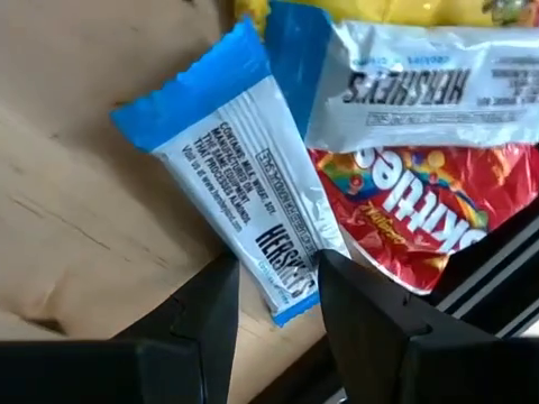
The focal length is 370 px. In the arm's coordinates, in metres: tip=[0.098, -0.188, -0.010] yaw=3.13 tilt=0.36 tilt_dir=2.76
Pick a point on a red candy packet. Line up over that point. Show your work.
Red candy packet: at (419, 198)
Going straight down, the gripper lands at: (283, 263)
Offset right in the image ≈ 0.041 m
Offset up in the image ≈ 0.018 m
Image right, in the arm's axes = (cos(yaw), sin(yaw)) = (cos(3.13), sin(3.13)) = (-1.000, 0.012)
Image up, in the arm's axes = (-sin(yaw), cos(yaw)) = (-0.012, -1.000)
Move = offset right * image right + offset up * image up = 0.041 * (-1.000, 0.012) + 0.018 * (-0.012, -1.000) = (-0.041, -0.018) m
New position = tip + move = (0.098, -0.188) + (-0.041, -0.018) = (0.057, -0.206) m
Length of the move = sqrt((-0.041)^2 + (-0.018)^2) = 0.045 m
Lined up before the move (within 0.02 m)? 0.045 >= 0.02, so no
